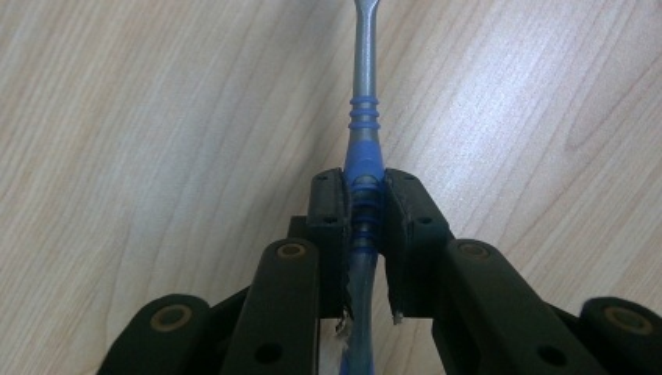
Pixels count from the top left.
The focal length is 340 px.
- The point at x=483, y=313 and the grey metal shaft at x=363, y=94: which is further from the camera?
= grey metal shaft at x=363, y=94
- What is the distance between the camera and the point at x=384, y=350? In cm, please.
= 13.5
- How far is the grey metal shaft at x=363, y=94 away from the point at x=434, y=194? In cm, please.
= 5.6
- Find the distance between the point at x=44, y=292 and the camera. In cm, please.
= 13.6
